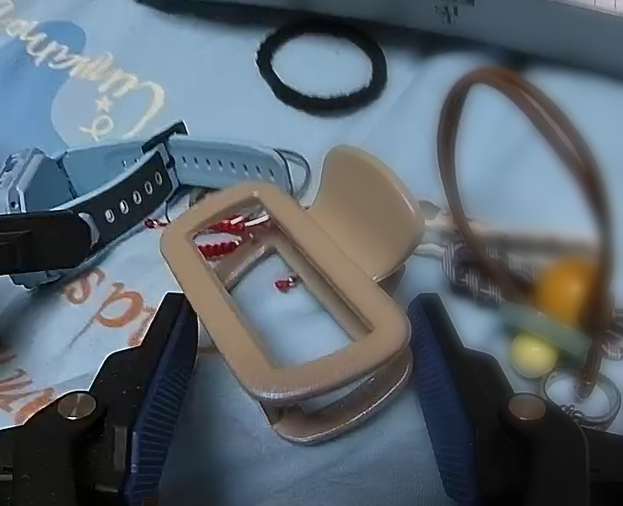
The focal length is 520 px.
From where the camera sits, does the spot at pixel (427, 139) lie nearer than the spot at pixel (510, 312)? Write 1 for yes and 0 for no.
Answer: 0
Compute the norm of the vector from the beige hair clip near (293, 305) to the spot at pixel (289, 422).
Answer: About 3.0 cm apart.
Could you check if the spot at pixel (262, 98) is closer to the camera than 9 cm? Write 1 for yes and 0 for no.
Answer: 0
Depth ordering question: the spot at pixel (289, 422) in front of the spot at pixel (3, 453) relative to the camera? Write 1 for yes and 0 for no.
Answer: 0
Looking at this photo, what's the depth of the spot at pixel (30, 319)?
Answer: 14.7 cm.
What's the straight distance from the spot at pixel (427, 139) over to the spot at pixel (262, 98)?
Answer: About 7.2 cm, straight-line.
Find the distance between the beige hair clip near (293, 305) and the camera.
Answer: 12.8 cm or so.
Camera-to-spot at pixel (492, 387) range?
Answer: Close to 8.5 cm.
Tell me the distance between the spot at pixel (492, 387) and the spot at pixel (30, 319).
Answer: It comes to 13.4 cm.
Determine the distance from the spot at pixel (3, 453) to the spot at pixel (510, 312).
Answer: About 11.0 cm.
